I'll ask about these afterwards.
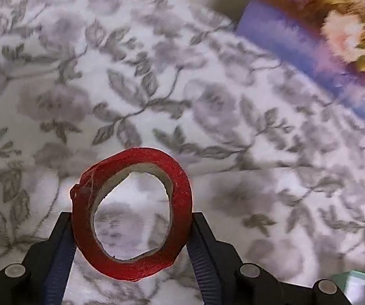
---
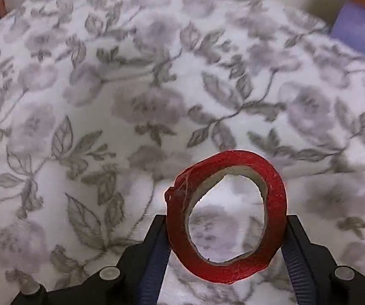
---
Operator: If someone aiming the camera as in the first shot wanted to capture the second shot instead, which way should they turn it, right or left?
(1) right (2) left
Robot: 2
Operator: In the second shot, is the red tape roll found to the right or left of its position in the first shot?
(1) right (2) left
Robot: 1
